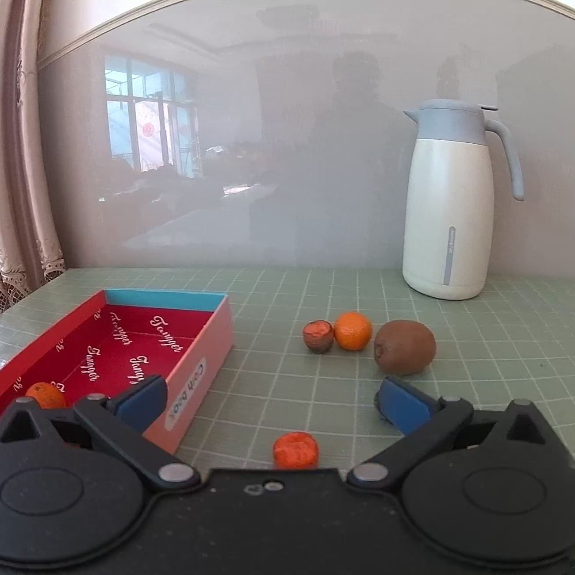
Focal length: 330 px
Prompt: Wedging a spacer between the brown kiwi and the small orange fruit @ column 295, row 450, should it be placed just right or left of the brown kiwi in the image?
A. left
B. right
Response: A

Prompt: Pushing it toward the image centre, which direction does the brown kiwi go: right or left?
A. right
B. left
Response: B

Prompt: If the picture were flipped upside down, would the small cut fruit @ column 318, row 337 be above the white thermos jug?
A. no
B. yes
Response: B

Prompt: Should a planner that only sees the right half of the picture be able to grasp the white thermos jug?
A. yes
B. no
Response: A

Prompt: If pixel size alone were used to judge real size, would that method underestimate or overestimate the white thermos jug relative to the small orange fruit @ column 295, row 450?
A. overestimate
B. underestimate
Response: B

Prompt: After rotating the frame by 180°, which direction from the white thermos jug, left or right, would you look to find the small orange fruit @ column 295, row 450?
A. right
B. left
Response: A

